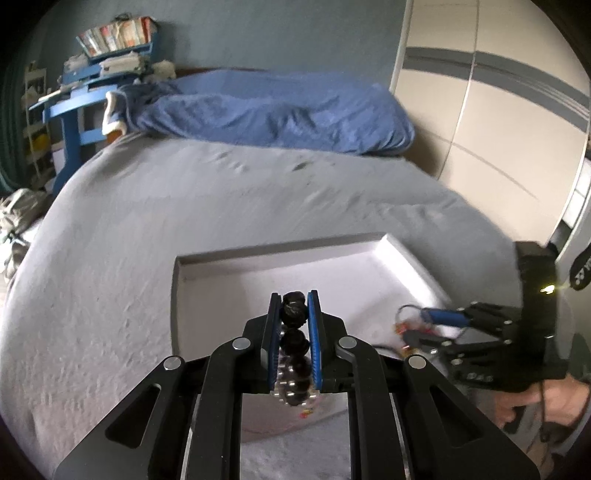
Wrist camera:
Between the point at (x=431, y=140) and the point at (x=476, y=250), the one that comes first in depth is the point at (x=476, y=250).
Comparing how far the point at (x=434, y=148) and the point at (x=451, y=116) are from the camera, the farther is the point at (x=434, y=148).
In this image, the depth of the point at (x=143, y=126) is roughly 64.4 cm.
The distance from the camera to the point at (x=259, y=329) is 9.1 cm.
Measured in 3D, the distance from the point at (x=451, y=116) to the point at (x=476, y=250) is 129.1 cm.
